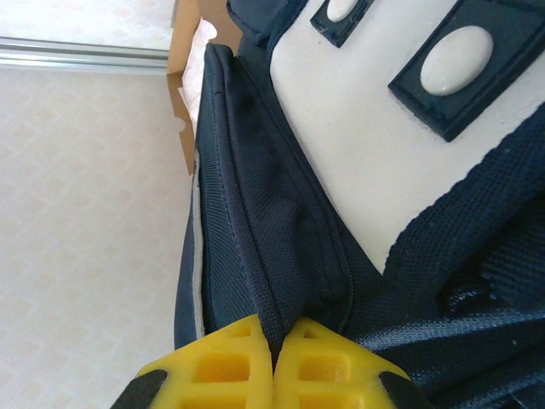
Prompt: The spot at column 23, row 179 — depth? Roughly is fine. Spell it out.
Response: Fifty-eight centimetres

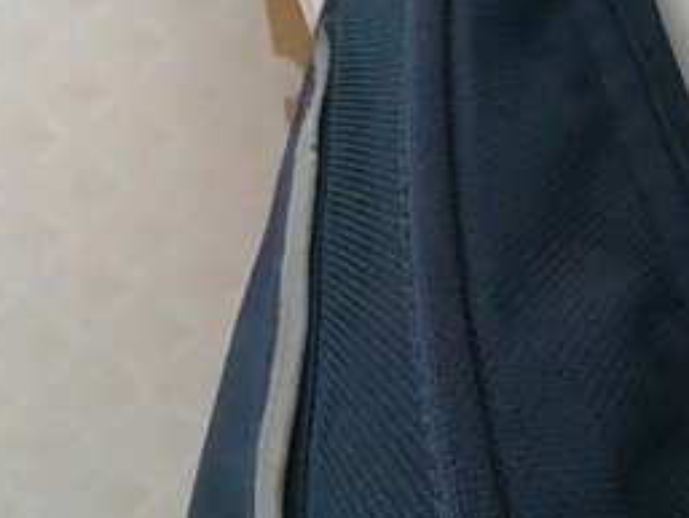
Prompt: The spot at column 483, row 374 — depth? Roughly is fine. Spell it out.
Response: Nine centimetres

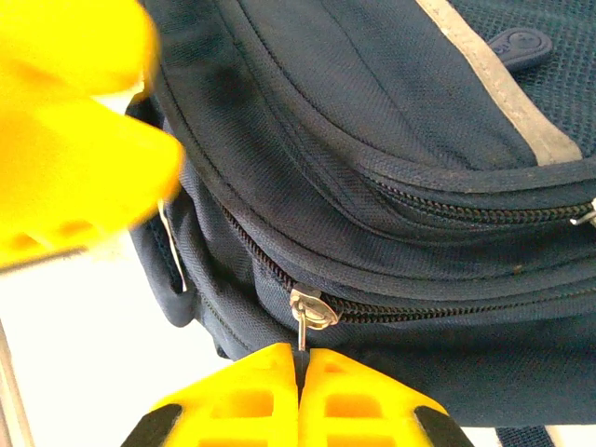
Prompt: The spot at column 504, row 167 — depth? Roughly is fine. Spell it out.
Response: Eight centimetres

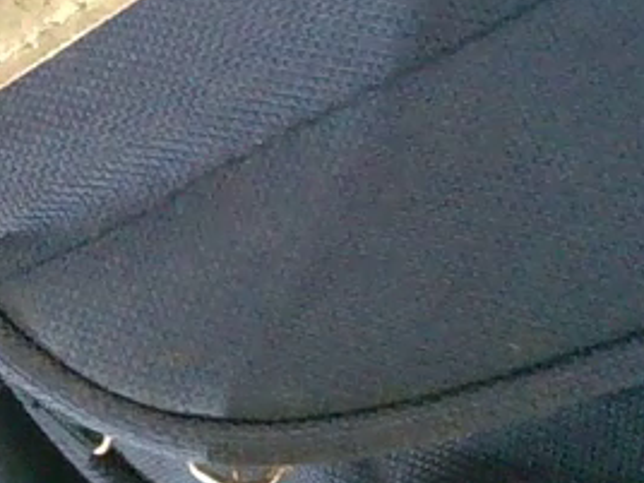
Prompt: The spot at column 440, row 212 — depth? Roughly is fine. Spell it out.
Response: Ten centimetres

